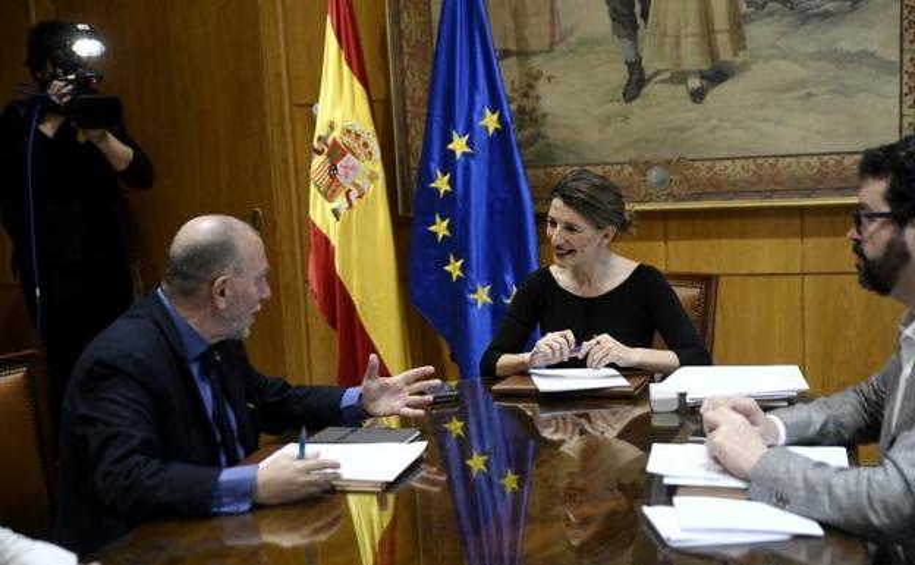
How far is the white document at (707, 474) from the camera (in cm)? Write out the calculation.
Endpoints: (647, 461), (848, 466)
Actual size ≈ 36.0 cm
Size in the image = √((848 - 647)² + (466 - 461)²) = 201 px
Focal length ≈ 930 px
Distance = focal length × actual size / size in the image = 930 × 36.0 / 201 = 166.6 cm
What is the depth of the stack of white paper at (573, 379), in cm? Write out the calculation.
Endpoints: (532, 380), (626, 379)
Actual size ≈ 24.2 cm
Size in the image = √((626 - 532)² + (380 - 379)²) = 94 px
Distance = focal length × actual size / size in the image = 930 × 24.2 / 94 = 239.4 cm
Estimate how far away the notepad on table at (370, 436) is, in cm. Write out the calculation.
Endpoints: (312, 435), (420, 434)
Actual size ≈ 23.1 cm
Size in the image = √((420 - 312)² + (435 - 434)²) = 108 px
Distance = focal length × actual size / size in the image = 930 × 23.1 / 108 = 198.9 cm
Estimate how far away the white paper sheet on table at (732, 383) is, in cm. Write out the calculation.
Endpoints: (657, 384), (807, 381)
Actual size ≈ 35.8 cm
Size in the image = √((807 - 657)² + (384 - 381)²) = 150 px
Distance = focal length × actual size / size in the image = 930 × 35.8 / 150 = 222.0 cm
